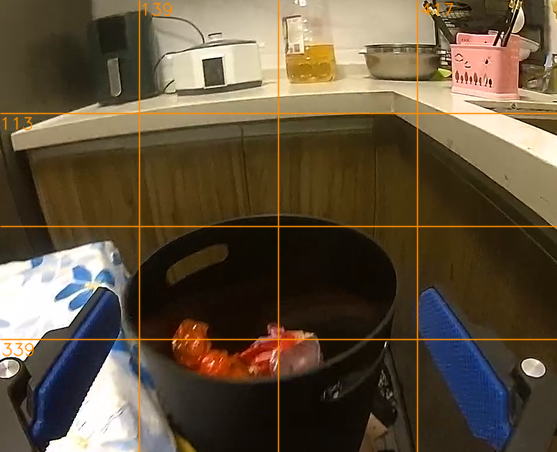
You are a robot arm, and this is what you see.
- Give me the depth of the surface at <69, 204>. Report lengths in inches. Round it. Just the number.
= 35
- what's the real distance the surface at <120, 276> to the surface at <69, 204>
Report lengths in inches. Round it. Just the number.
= 20
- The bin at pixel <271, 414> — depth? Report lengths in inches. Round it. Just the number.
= 8
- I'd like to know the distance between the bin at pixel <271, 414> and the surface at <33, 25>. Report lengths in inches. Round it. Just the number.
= 46
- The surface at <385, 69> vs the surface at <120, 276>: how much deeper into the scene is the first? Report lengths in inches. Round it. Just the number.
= 20
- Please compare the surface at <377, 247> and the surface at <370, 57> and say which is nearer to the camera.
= surface at <377, 247>
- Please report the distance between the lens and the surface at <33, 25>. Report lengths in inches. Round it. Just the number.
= 31
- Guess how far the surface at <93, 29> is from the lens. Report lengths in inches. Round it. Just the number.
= 37
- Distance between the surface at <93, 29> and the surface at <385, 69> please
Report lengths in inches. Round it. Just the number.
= 38
